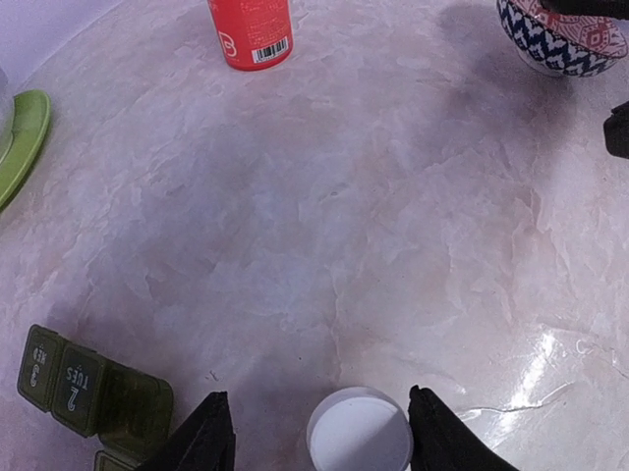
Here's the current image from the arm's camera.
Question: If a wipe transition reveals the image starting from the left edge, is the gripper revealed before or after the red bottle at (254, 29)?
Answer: After

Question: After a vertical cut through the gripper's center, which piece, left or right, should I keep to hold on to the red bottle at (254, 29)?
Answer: Left

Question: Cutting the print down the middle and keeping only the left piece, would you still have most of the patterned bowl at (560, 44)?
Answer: No

